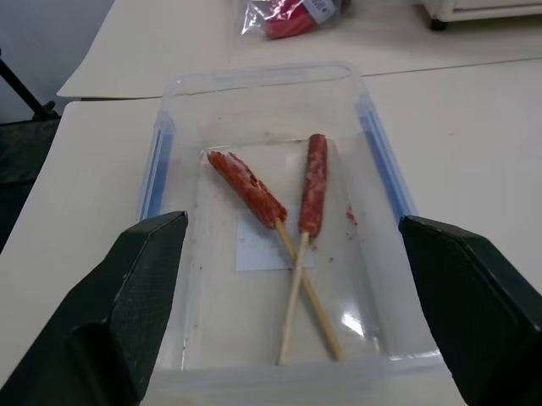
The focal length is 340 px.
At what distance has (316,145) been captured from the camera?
261mm

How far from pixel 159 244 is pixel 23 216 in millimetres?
255

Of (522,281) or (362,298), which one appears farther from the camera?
(362,298)

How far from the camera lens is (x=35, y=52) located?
85.7 centimetres

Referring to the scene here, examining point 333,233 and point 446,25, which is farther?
point 446,25

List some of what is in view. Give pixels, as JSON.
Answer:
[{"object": "clear plastic container", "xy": [255, 80]}]

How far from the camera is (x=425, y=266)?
3.32 inches

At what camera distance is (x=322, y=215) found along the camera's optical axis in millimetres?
224

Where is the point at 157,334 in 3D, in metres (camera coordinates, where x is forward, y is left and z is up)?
(0.074, 0.025, -0.030)

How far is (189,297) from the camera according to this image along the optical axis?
0.211m

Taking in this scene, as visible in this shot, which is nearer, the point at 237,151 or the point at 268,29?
the point at 237,151

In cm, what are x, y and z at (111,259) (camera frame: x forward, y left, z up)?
(6.7, 3.1, -1.1)

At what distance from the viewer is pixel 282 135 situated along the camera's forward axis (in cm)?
28.8

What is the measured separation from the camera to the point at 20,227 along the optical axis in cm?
25.8

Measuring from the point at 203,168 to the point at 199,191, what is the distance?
24mm

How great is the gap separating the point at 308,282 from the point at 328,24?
0.336 meters

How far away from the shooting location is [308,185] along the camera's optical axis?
235 mm

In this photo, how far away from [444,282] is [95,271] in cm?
7.4
